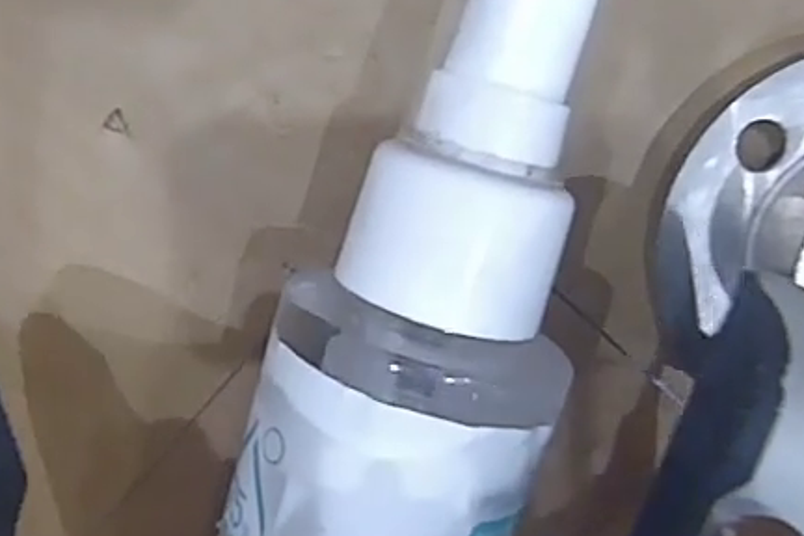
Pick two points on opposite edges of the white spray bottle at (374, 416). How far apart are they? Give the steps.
Physical span ≈ 3.4 cm
Opposite edges: (259, 385), (539, 462)
Span in the image = sqrt((539 - 259)^2 + (462 - 385)^2) = 290 px
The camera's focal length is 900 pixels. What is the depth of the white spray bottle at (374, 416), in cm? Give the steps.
Depth = focal length * physical span / span in the image = 900 * 3.4 / 290 = 10.6 cm
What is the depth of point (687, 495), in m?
0.10
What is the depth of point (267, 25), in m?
0.12
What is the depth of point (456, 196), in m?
0.10
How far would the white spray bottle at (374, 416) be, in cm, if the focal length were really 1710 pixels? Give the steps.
Depth = focal length * physical span / span in the image = 1710 * 3.4 / 290 = 20.0 cm
